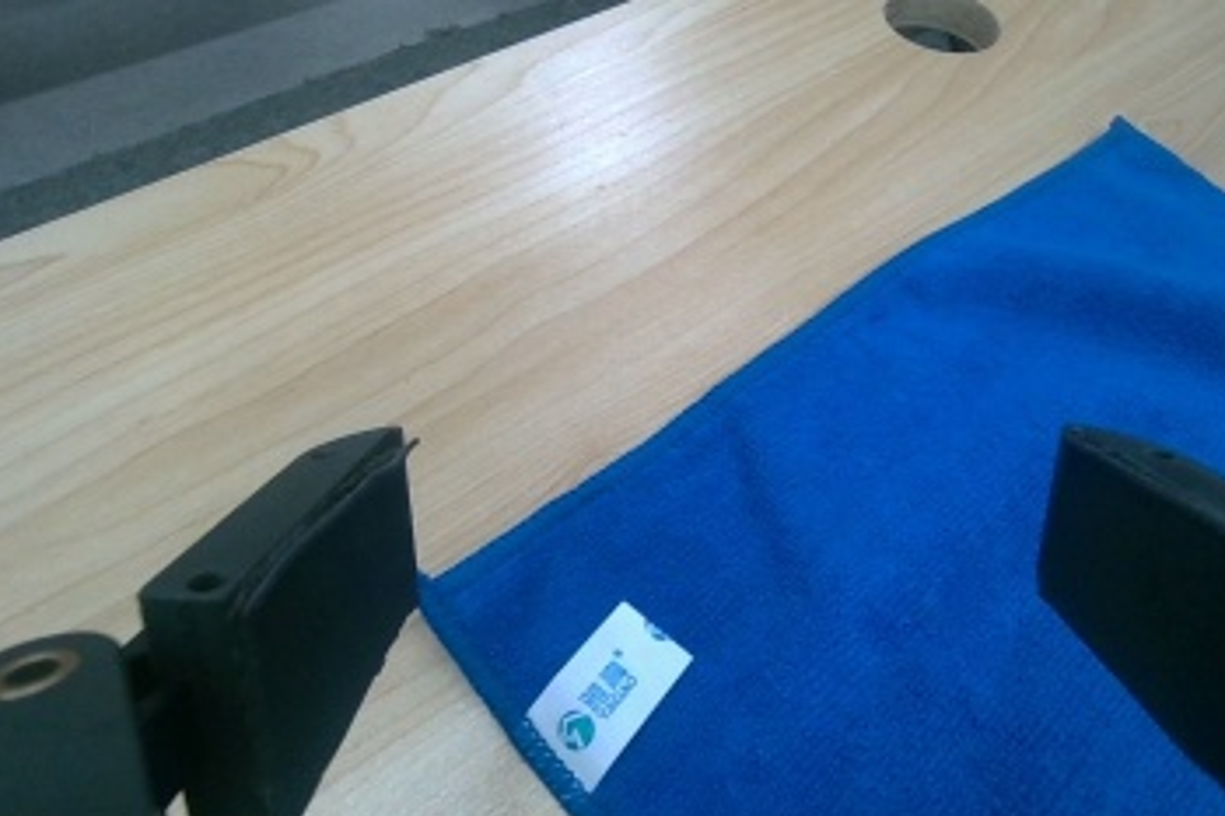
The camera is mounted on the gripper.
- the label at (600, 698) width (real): 2.0 centimetres
